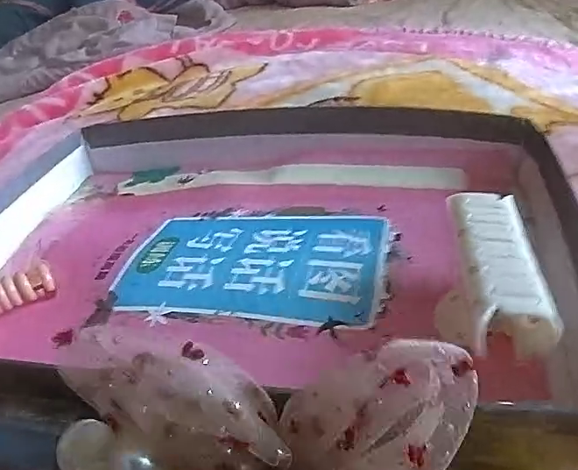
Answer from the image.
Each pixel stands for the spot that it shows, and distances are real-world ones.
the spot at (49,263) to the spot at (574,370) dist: 25.8 centimeters
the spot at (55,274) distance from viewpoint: 26.6 centimeters
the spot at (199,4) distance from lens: 107.1 centimeters
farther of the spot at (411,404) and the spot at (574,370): The spot at (574,370)
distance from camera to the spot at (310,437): 11.4 centimeters
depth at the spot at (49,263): 27.6 centimeters
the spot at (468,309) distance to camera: 16.0 centimeters
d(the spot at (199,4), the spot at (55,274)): 96.0 centimeters
